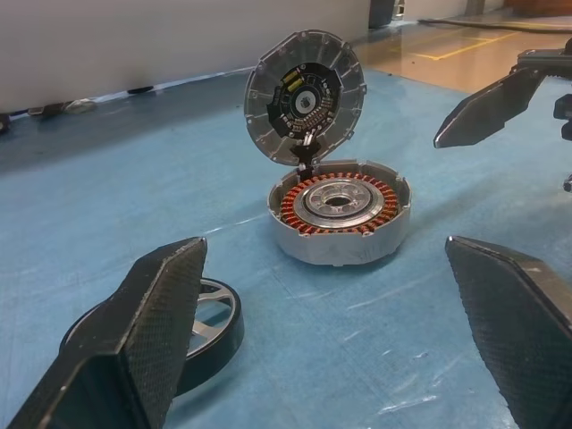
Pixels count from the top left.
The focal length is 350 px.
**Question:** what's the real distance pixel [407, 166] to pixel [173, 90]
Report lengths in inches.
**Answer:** Approx. 19.7 inches

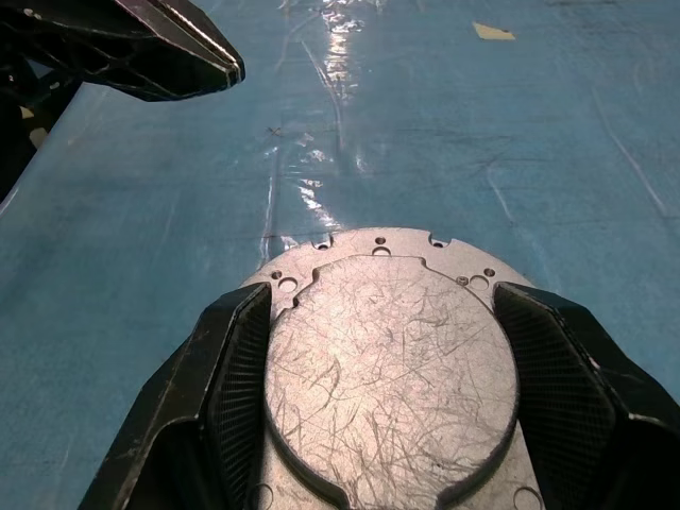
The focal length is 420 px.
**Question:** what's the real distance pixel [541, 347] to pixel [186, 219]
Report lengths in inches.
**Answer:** Approx. 6.1 inches

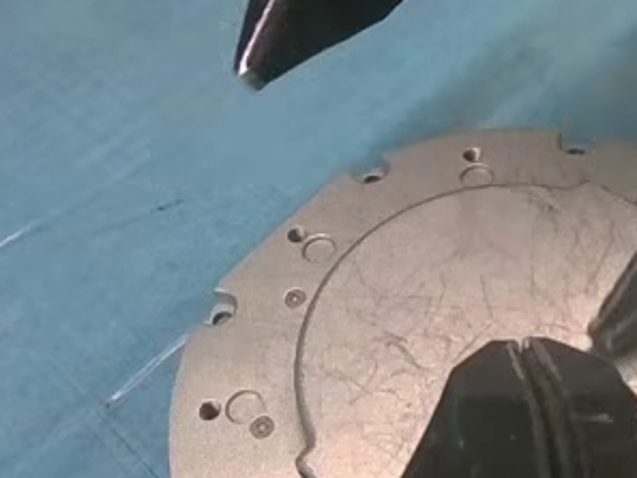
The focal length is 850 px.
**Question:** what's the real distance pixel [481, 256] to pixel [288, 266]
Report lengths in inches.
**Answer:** Approx. 1.2 inches

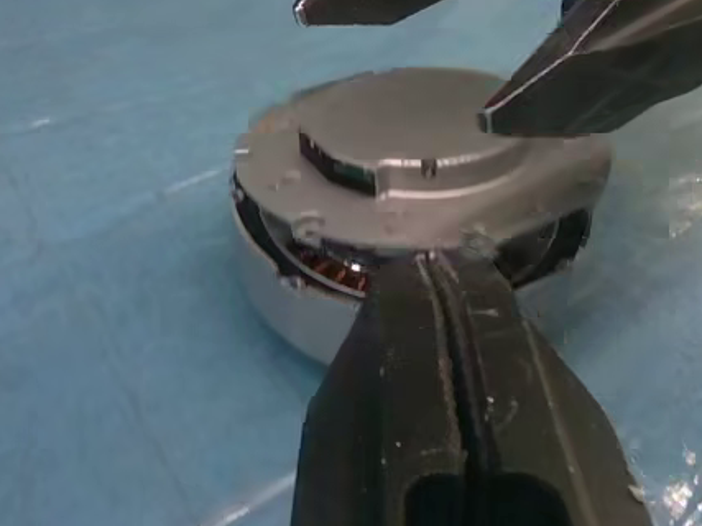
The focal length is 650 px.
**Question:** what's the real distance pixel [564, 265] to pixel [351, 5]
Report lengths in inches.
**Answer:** Approx. 3.3 inches

